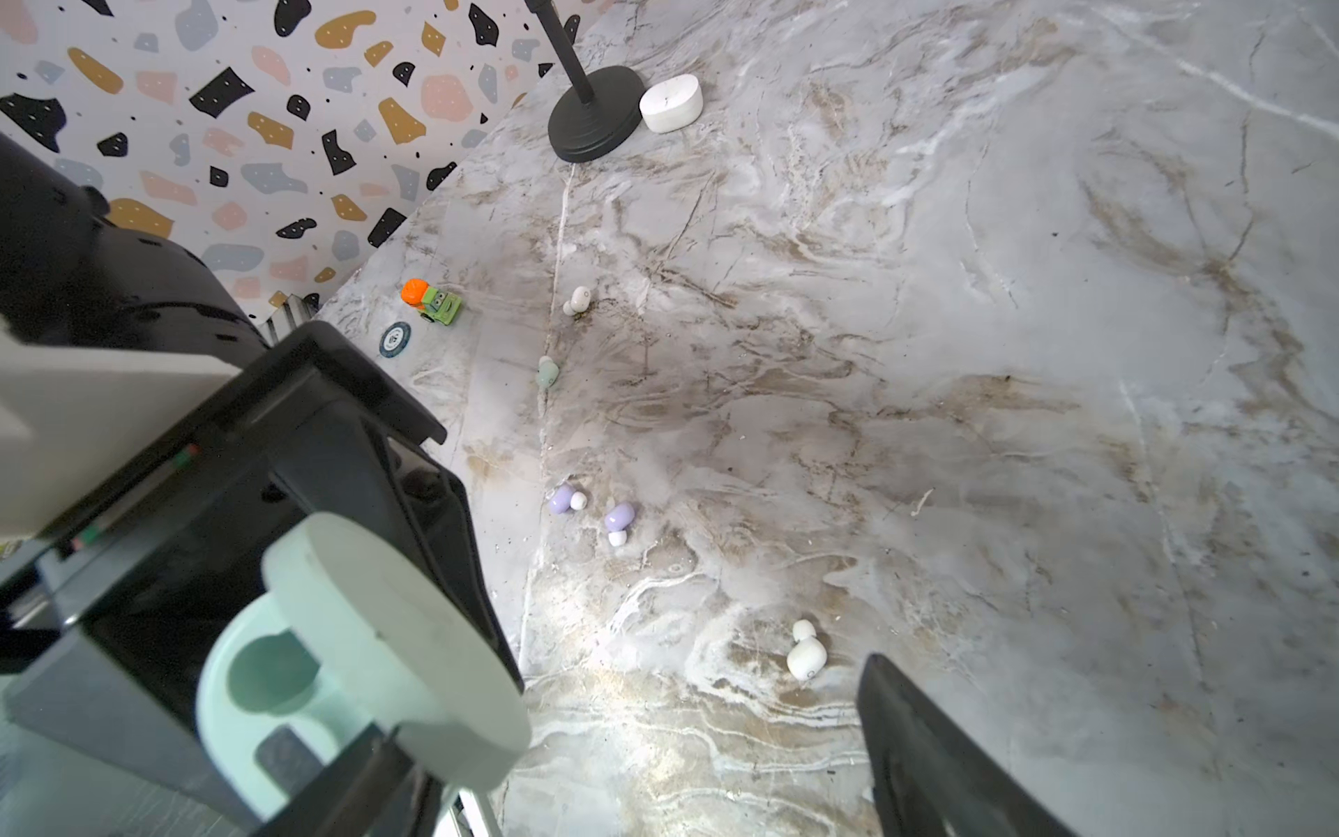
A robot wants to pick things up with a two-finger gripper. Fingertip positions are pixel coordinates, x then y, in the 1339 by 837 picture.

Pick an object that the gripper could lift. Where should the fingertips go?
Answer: [[427, 329], [447, 288]]

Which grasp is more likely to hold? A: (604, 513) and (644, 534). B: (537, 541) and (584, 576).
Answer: A

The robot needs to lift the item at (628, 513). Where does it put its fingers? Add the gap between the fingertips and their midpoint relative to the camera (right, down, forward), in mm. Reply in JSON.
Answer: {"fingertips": [[603, 515], [643, 534]], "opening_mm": 35, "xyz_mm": [-26, 72, 323]}

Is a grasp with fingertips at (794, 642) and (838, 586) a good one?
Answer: No

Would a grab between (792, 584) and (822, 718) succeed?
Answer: Yes

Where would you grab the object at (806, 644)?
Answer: [[788, 726], [826, 580]]

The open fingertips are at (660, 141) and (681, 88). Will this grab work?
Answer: Yes

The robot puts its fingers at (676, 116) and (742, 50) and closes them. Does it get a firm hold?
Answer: No

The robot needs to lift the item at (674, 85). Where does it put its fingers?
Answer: [[644, 147], [708, 81]]

